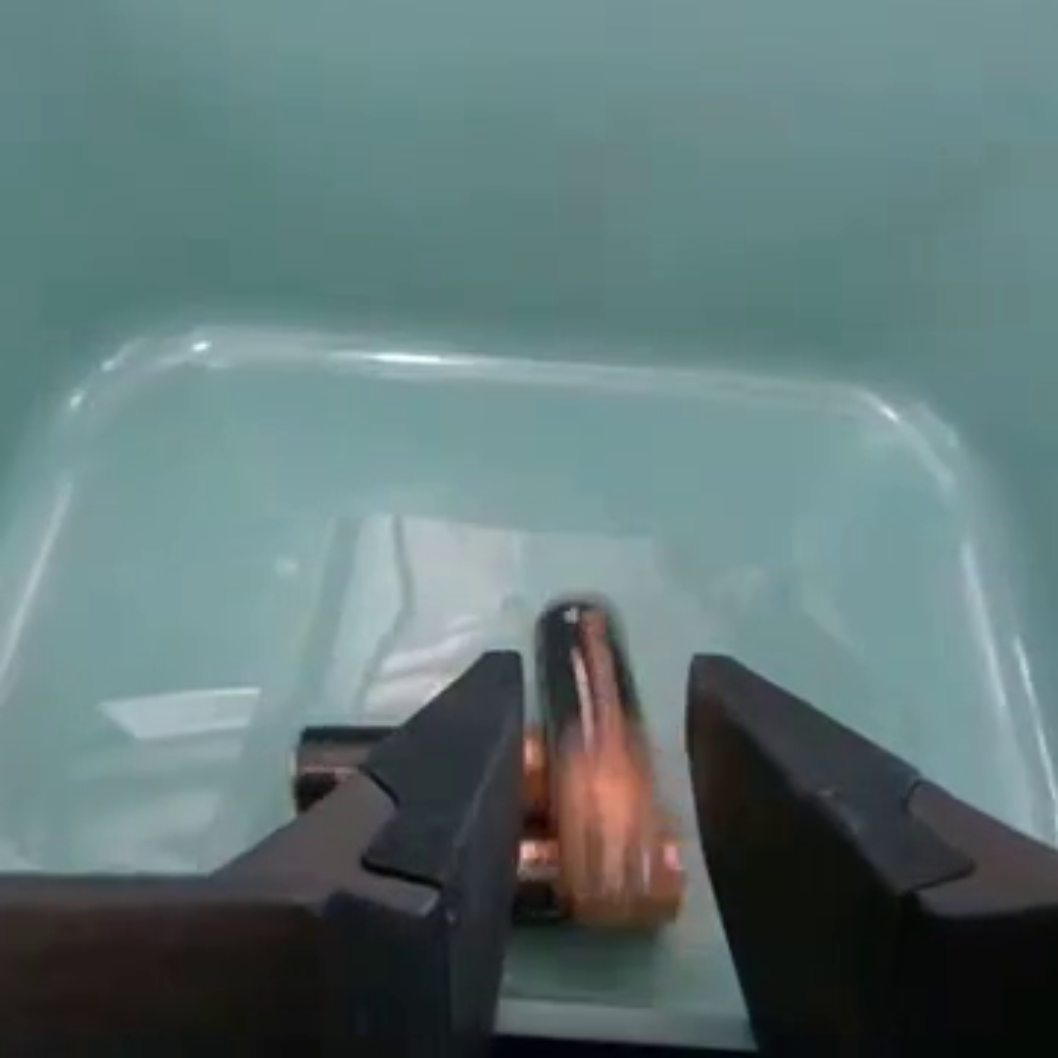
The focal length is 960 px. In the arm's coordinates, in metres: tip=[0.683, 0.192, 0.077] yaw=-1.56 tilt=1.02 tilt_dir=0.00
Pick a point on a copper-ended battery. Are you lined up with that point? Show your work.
Copper-ended battery: pixel (583, 771)
Spot straight below the gripper: (598, 769)
Gap right in the picture: about -0.002 m
Gap up in the picture: about 0.000 m
Picture right, in the arm's axes = (cos(yaw), sin(yaw)) = (cos(-1.56), sin(-1.56)) = (0.011, -1.000)
Picture up, in the arm's axes = (-sin(yaw), cos(yaw)) = (1.000, 0.011)
Move = gap right * picture right + gap up * picture up = -0.002 * (0.011, -1.000) + 0.000 * (1.000, 0.011) = (0.000, 0.002) m
Target = tip + move = (0.683, 0.192) + (0.000, 0.002) = (0.683, 0.194) m
Distance to move = sqrt(0.000^2 + 0.002^2) = 0.002 m
Lined up (within 0.02 m)? 0.002 < 0.02, so yes
